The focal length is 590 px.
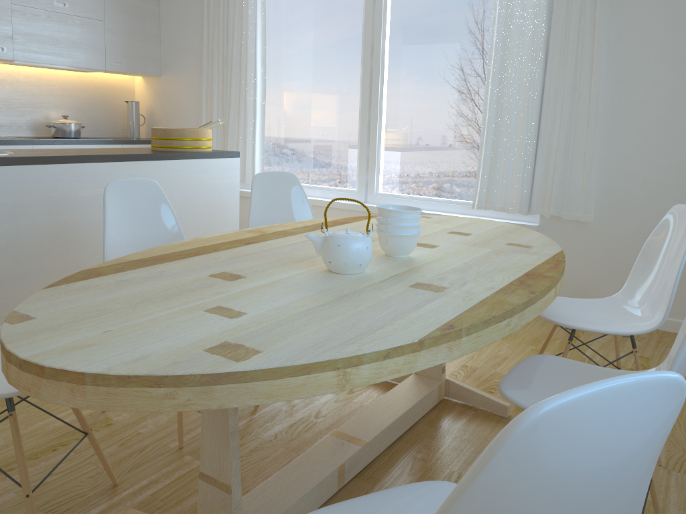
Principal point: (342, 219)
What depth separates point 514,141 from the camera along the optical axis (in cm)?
381

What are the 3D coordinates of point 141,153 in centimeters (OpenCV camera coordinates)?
(-111, -36, 326)

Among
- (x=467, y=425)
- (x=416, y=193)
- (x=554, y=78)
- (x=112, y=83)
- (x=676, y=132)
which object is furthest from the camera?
(x=112, y=83)

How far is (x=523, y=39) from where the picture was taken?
3729 millimetres

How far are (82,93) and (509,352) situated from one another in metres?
4.45

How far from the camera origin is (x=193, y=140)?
144 inches

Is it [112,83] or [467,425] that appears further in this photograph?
[112,83]

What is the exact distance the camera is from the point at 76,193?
2.94 m

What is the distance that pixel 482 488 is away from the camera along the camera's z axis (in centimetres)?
56

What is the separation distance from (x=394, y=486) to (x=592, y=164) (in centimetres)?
246

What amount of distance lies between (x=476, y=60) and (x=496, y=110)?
43 cm

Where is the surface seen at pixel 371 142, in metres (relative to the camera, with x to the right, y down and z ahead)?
(0.22, -0.60, 4.57)

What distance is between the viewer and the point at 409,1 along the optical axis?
4.31m

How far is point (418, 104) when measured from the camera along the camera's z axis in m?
4.36

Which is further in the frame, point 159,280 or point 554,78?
point 554,78

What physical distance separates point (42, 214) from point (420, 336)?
2.28m

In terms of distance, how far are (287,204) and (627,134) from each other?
2.08m

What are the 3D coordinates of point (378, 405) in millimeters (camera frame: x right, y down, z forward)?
(133, 707, 2247)

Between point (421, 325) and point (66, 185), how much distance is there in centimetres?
226

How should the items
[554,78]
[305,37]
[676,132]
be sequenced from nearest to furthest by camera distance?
[676,132] → [554,78] → [305,37]

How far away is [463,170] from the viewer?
422 centimetres

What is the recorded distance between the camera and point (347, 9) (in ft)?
15.1

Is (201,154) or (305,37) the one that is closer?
(201,154)
